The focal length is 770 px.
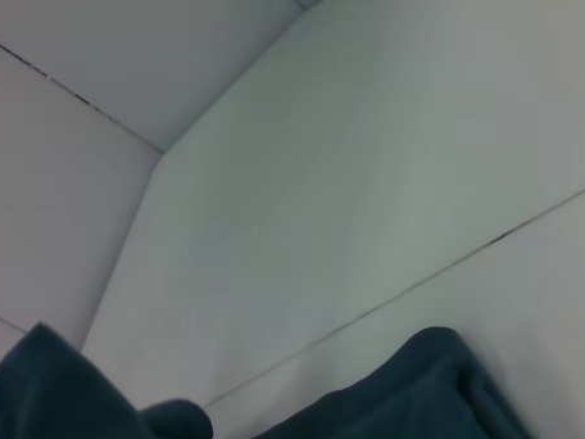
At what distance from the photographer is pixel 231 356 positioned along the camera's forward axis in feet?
2.12

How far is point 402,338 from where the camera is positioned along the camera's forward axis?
18.15 inches

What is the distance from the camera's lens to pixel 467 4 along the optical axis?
2.127 ft

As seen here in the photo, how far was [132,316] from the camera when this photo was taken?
942 mm

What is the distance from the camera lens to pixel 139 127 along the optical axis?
1.24m

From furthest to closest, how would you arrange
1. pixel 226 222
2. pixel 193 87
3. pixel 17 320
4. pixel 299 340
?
pixel 193 87, pixel 17 320, pixel 226 222, pixel 299 340

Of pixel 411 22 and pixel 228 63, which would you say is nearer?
pixel 411 22

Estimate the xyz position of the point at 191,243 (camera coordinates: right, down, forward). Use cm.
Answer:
(-11.7, 2.8, 90.6)

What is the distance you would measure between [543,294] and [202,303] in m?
0.44

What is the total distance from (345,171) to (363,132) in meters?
0.04

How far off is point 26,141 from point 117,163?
0.15 m

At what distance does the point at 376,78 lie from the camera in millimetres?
722

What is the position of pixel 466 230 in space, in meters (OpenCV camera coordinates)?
(0.105, 0.007, 0.468)

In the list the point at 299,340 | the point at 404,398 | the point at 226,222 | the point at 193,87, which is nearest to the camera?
the point at 404,398

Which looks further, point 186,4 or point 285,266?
point 186,4

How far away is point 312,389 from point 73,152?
2.538ft

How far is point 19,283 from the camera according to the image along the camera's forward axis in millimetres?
1049

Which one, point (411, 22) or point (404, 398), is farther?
point (411, 22)

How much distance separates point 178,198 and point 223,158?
111 millimetres

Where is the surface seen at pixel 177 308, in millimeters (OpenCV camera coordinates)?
(-121, 94, 823)

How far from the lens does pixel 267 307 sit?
2.100 ft

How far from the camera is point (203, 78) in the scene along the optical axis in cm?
115.8

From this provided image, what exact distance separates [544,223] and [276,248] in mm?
318
